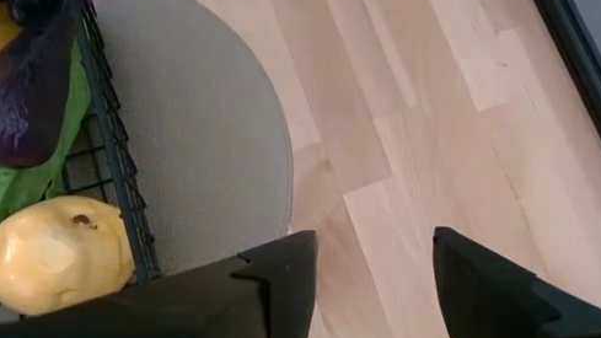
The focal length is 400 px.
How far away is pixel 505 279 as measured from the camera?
0.234 ft

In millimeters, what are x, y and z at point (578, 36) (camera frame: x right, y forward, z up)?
(261, 355, 125)

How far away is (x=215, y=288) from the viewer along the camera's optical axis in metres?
0.064

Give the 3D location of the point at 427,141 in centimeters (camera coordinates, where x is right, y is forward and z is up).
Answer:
(11.2, 34.5, 2.4)

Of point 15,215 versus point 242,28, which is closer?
point 15,215

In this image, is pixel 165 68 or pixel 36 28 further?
pixel 165 68

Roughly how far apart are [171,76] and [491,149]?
28.9 cm

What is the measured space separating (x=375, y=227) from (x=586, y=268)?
7.42 inches

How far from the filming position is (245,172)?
337mm

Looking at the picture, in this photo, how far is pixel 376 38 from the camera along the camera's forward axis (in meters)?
0.367

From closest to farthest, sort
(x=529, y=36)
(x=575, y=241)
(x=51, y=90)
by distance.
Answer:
(x=51, y=90) < (x=575, y=241) < (x=529, y=36)

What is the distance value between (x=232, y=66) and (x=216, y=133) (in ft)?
0.204

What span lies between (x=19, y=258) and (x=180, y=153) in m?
0.162

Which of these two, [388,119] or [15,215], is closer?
[15,215]

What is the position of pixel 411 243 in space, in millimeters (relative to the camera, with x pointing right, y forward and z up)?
(93, 325, -63)

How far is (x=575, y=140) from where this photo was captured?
0.346 metres

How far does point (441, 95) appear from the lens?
35.5 cm

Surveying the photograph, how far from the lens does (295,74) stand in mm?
358

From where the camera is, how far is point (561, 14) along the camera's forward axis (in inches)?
14.10

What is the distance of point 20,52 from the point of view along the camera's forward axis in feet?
0.764

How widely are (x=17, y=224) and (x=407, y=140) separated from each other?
27.6cm

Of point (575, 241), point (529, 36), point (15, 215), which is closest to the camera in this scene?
point (15, 215)

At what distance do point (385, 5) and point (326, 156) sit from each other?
15.9 cm
